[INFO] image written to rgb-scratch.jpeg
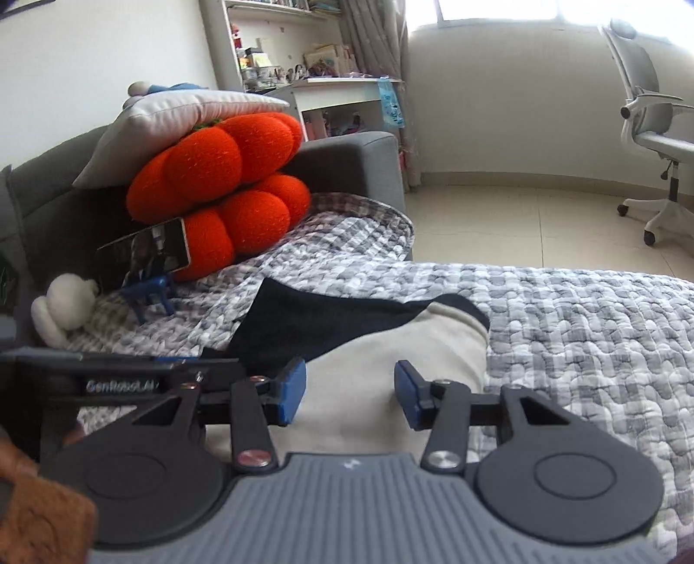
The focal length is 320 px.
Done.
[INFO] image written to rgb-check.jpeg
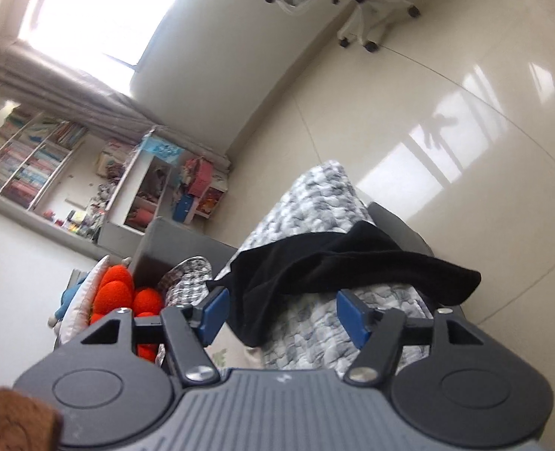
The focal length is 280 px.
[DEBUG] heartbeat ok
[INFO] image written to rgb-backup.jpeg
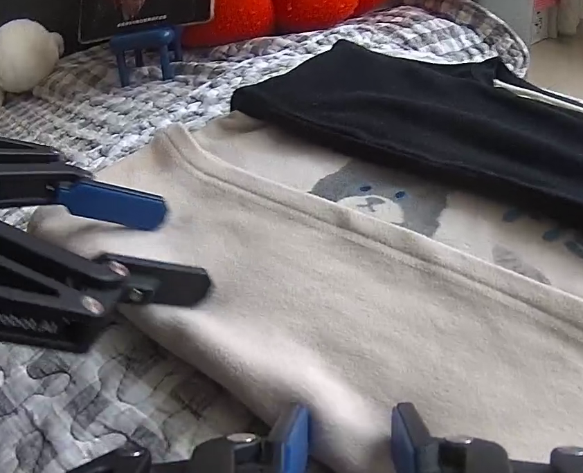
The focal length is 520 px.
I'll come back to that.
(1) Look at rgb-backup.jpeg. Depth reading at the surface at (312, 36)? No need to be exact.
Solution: 55 cm
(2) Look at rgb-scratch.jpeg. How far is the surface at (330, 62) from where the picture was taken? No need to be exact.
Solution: 155 cm
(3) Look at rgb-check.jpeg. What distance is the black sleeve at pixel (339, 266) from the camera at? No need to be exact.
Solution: 27 cm
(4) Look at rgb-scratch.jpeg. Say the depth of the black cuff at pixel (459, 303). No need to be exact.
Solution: 22 cm
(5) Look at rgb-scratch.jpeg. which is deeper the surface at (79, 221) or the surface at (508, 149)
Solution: the surface at (508, 149)
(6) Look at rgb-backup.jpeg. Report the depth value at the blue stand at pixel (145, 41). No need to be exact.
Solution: 52 cm
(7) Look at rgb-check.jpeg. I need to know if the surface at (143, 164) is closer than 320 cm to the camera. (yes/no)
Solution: yes
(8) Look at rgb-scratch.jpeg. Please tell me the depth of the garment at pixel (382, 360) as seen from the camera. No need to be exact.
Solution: 18 cm
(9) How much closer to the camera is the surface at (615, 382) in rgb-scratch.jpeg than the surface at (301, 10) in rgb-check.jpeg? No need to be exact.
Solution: 94 cm
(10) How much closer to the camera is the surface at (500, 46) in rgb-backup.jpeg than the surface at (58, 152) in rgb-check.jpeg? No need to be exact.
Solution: 90 cm
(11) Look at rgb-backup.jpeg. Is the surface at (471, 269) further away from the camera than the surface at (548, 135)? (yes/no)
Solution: no
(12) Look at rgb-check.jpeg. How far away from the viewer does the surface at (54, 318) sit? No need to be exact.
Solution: 74 cm
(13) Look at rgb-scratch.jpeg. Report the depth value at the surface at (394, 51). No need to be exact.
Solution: 155 cm
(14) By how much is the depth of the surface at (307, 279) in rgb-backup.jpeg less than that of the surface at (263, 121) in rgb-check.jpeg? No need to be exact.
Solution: 181 cm
